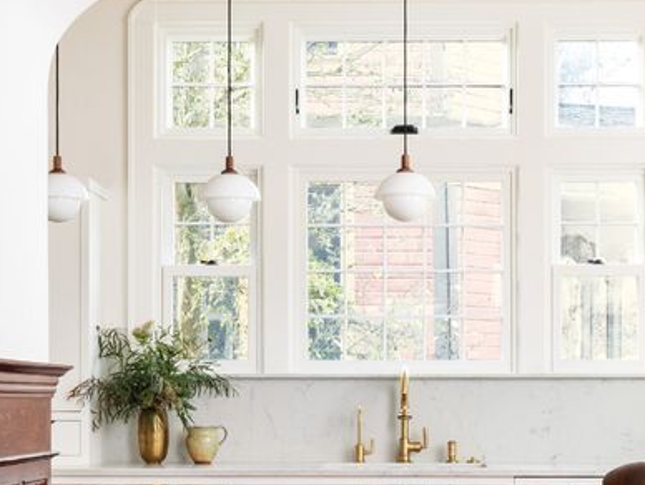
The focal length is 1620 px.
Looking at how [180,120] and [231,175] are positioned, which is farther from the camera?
[180,120]

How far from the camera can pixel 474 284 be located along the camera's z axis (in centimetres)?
832

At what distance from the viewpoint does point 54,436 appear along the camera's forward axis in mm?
8057

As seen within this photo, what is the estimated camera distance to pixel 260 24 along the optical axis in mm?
8346

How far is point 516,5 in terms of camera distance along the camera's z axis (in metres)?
8.24

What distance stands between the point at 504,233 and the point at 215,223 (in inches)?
58.7

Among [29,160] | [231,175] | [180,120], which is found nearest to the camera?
[29,160]

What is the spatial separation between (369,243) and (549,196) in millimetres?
957

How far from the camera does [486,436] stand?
26.9 ft

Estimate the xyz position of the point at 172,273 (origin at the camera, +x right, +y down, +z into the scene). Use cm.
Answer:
(-77, 16, 837)

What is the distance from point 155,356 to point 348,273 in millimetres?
1084

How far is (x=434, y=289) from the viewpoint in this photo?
27.4 ft

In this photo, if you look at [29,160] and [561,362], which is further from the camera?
[561,362]

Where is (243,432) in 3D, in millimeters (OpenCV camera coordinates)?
(-399, 965, 8297)

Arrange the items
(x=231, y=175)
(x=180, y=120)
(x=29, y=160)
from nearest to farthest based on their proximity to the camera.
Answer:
(x=29, y=160) → (x=231, y=175) → (x=180, y=120)

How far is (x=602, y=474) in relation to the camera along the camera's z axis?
754cm

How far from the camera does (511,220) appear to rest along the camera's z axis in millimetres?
8249

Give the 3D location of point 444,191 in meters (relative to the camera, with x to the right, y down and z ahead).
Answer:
(0.63, -0.26, 8.34)

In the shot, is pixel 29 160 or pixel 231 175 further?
pixel 231 175

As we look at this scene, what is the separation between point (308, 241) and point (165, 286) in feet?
2.52

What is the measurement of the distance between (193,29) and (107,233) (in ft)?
3.75

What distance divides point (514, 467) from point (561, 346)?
733 mm

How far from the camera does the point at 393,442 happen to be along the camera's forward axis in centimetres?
822
